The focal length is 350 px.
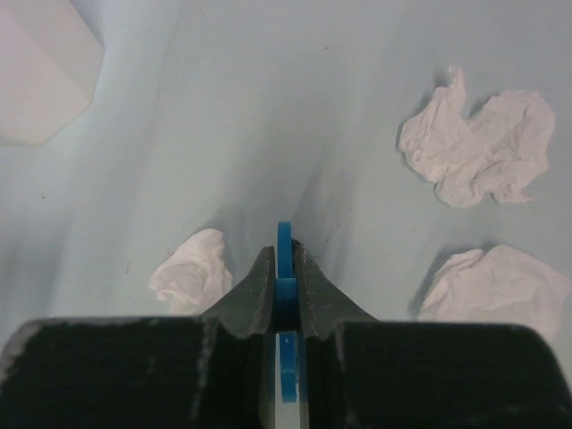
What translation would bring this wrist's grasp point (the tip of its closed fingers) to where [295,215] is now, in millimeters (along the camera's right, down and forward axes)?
(5, -18, 122)

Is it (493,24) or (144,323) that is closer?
(144,323)

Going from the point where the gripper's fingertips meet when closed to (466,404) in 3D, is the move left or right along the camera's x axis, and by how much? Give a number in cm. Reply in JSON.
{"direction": "right", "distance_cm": 1.6}

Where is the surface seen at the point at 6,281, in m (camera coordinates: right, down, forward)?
(-0.251, 0.058, 0.306)

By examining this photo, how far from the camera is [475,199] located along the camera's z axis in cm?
24.7

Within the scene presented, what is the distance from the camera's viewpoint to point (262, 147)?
0.957 ft

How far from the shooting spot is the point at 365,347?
3.7 cm

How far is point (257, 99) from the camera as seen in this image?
11.98 inches

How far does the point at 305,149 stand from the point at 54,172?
23.8 centimetres

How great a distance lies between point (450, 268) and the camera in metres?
0.236

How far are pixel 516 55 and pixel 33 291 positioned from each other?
0.443 meters

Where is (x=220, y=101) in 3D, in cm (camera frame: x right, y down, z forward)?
(-6.2, -10.3, 31.1)

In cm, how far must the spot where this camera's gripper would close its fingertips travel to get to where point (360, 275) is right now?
11.7

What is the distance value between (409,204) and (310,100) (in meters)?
0.119

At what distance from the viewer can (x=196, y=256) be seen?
0.906 feet

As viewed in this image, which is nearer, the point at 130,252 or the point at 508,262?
the point at 508,262

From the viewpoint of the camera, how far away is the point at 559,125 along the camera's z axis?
252 millimetres

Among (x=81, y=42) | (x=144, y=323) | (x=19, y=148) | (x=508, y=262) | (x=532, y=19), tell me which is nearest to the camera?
(x=144, y=323)

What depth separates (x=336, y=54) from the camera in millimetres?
301

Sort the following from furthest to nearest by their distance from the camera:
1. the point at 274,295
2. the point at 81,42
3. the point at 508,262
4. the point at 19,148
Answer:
the point at 19,148 > the point at 81,42 > the point at 508,262 > the point at 274,295

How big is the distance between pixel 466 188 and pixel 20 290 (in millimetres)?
375

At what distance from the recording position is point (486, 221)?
244 millimetres

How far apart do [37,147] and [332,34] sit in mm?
301

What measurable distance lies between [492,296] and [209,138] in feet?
0.809

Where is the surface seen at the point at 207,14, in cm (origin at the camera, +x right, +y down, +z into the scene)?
(-8.1, -19.8, 33.9)

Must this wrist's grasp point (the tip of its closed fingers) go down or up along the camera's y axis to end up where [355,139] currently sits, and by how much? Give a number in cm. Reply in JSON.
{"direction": "up", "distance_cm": 7.8}

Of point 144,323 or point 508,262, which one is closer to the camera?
point 144,323
